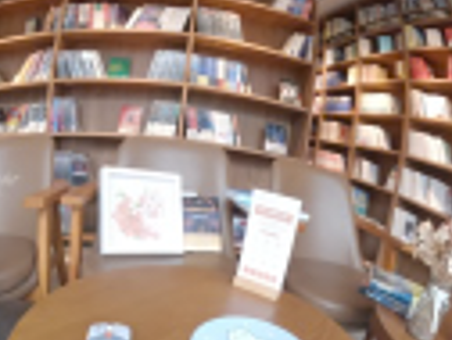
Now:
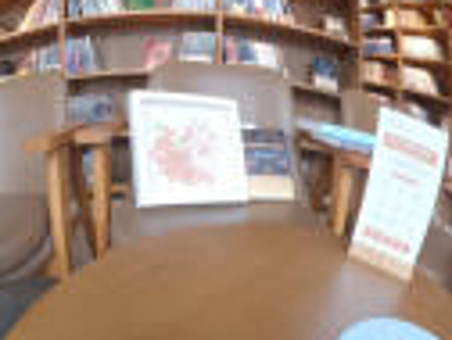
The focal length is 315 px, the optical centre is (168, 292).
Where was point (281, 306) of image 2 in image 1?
[175, 307]
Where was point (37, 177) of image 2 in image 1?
[26, 224]
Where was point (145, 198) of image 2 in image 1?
[106, 248]
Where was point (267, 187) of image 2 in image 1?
[199, 242]
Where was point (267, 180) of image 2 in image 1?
[200, 237]
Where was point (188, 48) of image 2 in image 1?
[155, 116]
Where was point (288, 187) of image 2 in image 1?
[216, 242]
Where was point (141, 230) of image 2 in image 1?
[102, 269]
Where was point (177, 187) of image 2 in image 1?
[130, 241]
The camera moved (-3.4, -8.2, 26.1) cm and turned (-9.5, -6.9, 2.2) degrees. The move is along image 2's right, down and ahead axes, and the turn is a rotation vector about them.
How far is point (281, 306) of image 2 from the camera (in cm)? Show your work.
In image 1: (175, 307)
Lens distortion: too large to triangulate
Depth by eye ≈ 30.3 cm
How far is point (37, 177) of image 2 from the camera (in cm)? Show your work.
In image 1: (26, 224)
Lens distortion: too large to triangulate
Depth by eye ≈ 85.9 cm
